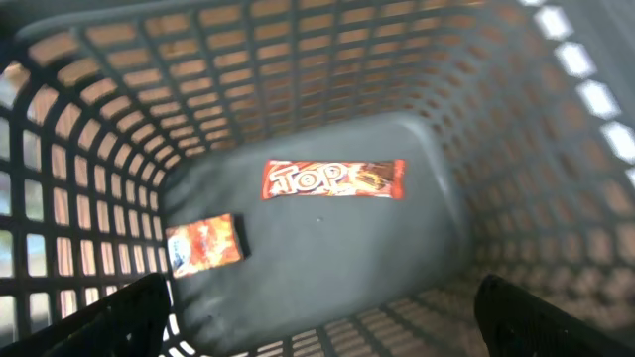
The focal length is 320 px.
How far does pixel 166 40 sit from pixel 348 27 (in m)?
0.146

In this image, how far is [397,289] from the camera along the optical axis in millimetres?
370

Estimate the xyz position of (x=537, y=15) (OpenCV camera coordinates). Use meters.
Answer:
(0.174, -0.131, 0.256)

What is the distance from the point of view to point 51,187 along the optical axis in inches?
8.58

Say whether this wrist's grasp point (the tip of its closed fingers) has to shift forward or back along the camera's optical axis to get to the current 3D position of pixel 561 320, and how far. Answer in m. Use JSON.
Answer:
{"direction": "back", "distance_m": 0.029}

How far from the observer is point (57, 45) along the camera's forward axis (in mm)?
207

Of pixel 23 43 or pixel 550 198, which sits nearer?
pixel 23 43

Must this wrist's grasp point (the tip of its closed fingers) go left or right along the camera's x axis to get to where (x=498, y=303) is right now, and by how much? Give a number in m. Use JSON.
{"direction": "right", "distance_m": 0.048}

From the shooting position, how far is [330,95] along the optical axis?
1.191 ft

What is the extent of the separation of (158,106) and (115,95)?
0.036 m

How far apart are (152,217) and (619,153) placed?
16.48 inches

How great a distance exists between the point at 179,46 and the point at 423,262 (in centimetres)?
33.4

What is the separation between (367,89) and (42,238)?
32.1cm

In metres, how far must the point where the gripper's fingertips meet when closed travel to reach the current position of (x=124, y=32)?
0.222

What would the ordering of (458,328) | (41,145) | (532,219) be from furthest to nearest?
1. (532,219)
2. (458,328)
3. (41,145)

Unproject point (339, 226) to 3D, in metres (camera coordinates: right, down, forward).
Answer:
(0.024, 0.058, 0.394)

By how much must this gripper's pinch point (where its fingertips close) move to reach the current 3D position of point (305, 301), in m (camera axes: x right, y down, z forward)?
(-0.016, 0.106, 0.270)

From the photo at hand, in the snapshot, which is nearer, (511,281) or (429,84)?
(511,281)

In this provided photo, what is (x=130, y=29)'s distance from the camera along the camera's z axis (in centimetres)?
21.4

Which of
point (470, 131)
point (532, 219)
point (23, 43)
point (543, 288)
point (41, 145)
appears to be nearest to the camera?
point (23, 43)

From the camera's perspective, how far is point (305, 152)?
0.418m

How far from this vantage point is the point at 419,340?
0.246 meters

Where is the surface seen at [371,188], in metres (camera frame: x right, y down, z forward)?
(0.063, 0.012, 0.397)

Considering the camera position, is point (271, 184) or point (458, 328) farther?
point (271, 184)

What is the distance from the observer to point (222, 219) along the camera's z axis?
14.06 inches

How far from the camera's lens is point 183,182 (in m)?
0.394

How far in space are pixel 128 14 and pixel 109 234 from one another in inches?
6.84
